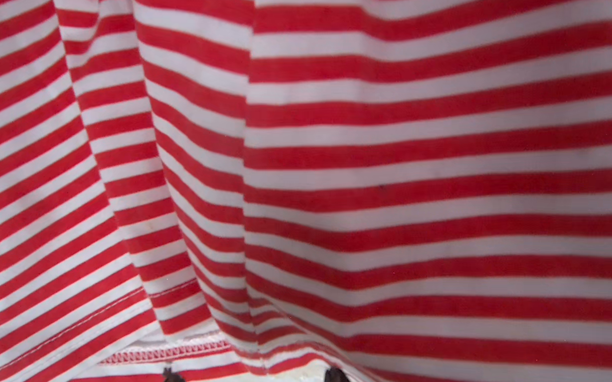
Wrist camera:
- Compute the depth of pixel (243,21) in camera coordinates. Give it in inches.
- 3.5 in
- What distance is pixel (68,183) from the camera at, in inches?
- 4.7 in
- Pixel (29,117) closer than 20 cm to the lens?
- yes
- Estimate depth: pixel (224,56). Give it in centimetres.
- 9.2 cm
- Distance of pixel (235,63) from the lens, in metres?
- 0.093 m
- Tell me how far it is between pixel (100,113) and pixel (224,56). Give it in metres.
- 0.051 m
